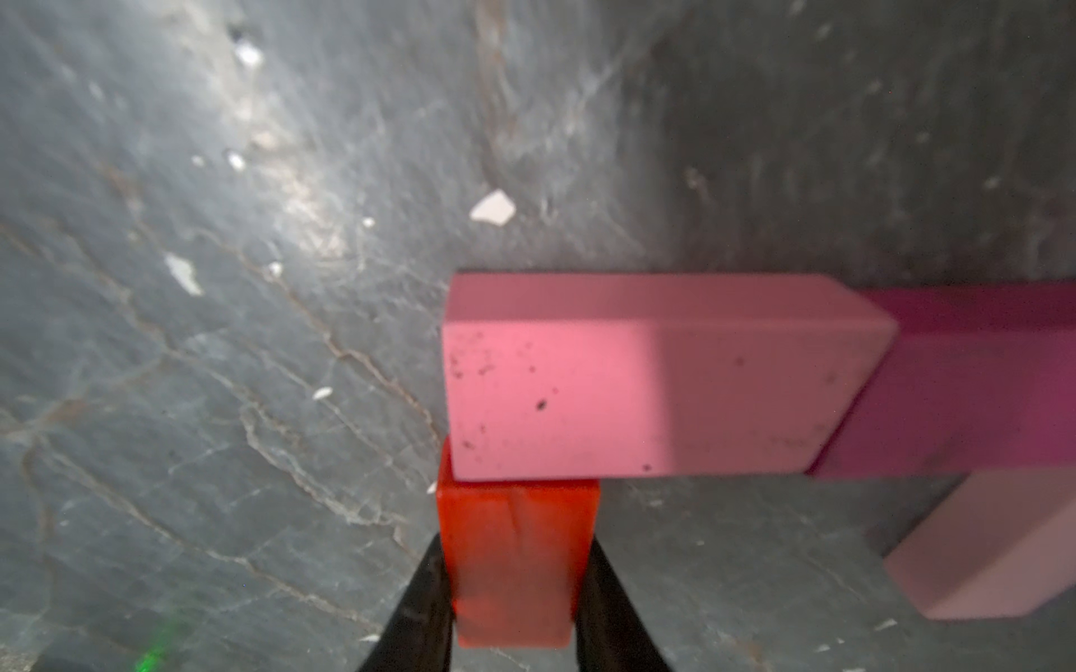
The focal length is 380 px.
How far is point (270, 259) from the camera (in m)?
0.056
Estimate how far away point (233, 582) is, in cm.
10.2
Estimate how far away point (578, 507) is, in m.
0.066
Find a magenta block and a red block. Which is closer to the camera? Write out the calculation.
Magenta block: at (961, 396), depth ≈ 5.6 cm
Red block: at (513, 582), depth ≈ 7.9 cm
Compare the depths: 5.6 < 7.9
Closer: magenta block
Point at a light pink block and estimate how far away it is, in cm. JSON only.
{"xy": [639, 378], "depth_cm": 5.2}
